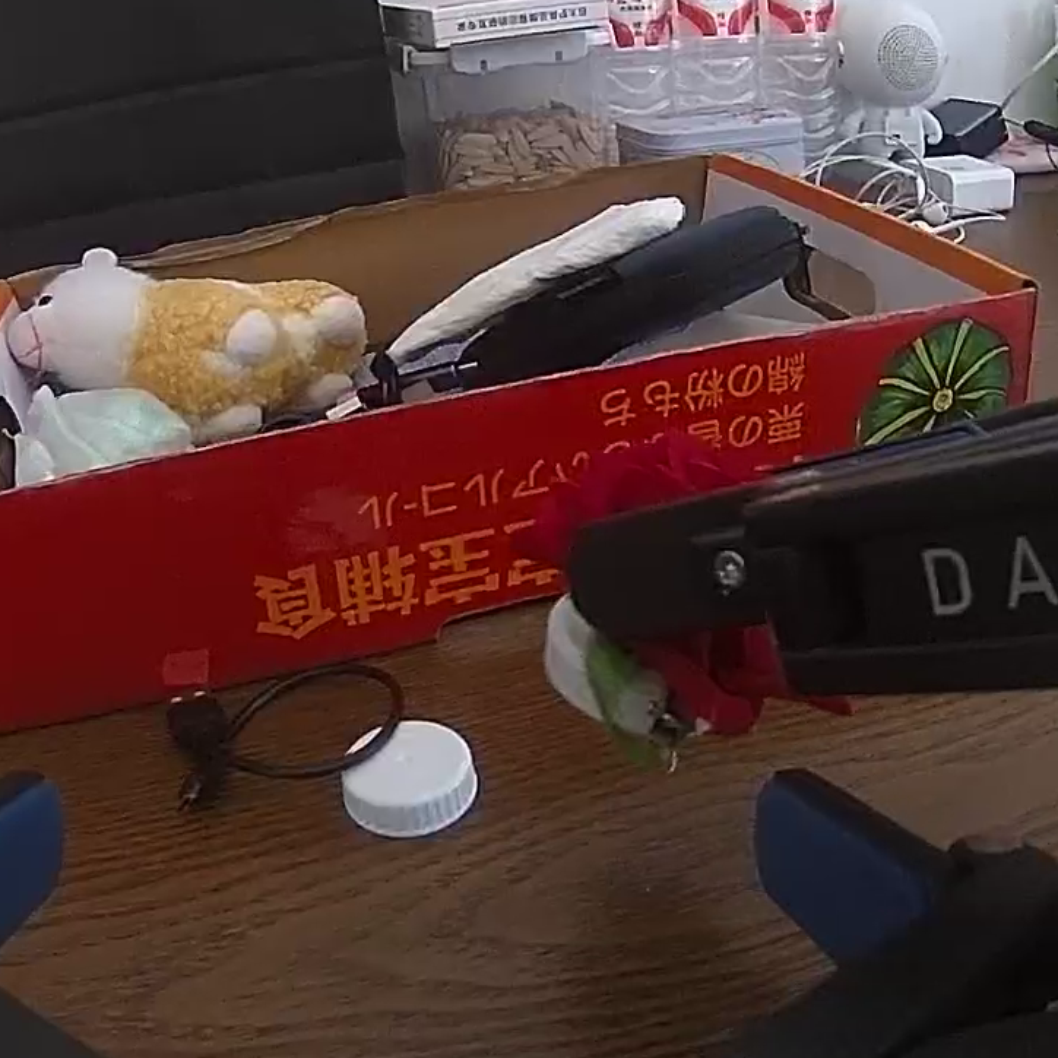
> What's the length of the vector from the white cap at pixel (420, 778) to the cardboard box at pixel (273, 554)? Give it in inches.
3 inches
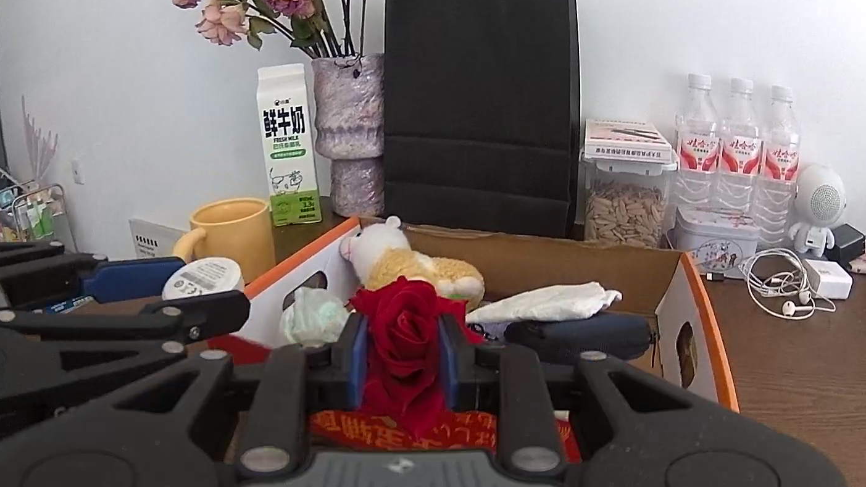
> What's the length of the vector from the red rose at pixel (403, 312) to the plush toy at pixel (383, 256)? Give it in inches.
10 inches
